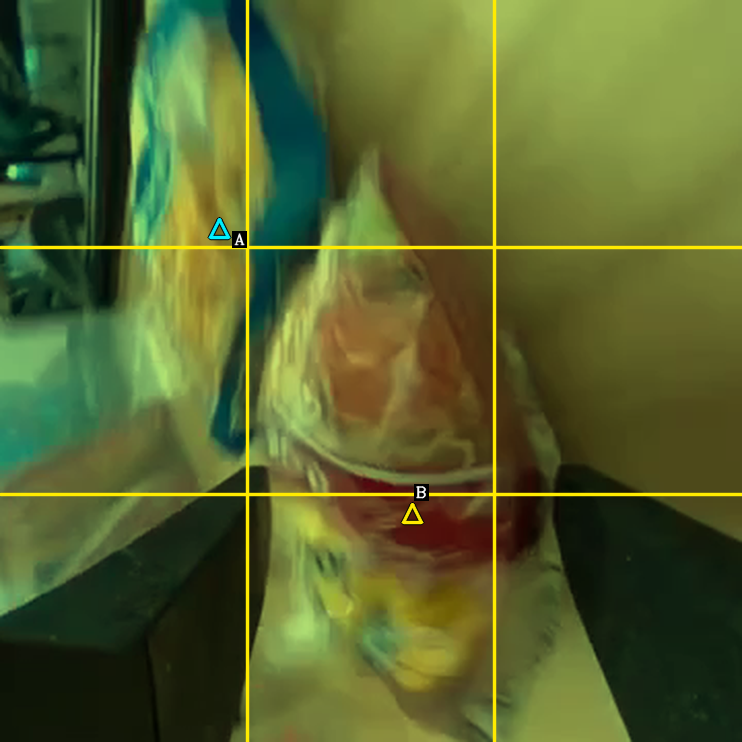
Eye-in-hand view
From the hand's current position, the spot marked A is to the left.
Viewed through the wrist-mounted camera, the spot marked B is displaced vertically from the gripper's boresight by 7mm down.
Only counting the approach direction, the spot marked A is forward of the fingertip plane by 90mm.
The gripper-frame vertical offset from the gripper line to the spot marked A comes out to 29mm up.
